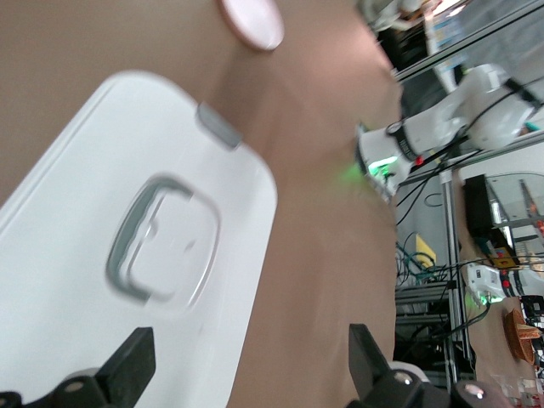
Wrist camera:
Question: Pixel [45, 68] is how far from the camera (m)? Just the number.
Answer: 0.413

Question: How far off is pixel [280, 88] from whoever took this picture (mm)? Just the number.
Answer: 795

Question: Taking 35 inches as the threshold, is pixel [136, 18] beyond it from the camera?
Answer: No

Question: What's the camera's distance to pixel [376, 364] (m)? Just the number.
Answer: 0.115

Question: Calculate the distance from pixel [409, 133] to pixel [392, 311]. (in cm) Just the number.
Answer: 50.2

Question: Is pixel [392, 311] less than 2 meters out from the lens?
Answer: Yes

